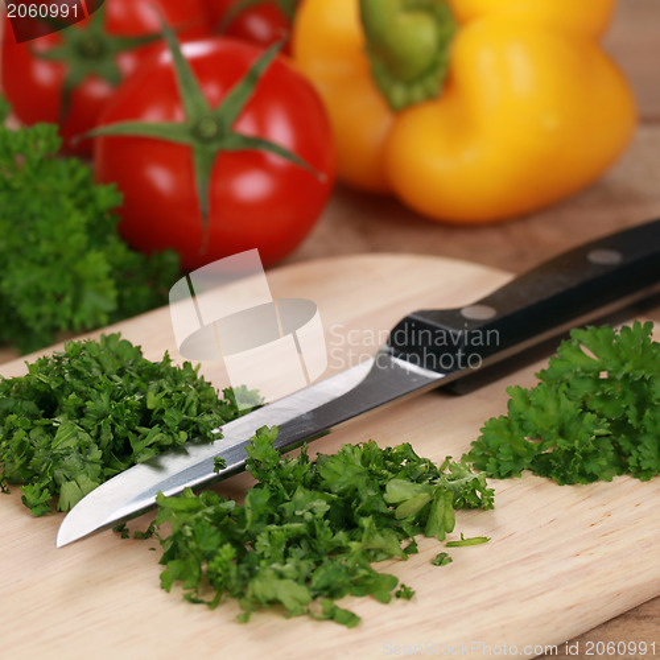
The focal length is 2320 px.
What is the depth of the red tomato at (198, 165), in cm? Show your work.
Opposite edges: (94, 152), (335, 152)
Real span ≈ 6.8 cm
Span in the image = 335 − 94 = 241 px
Distance = focal length × real span / span in the image = 2320 × 6.8 / 241 = 65.5 cm
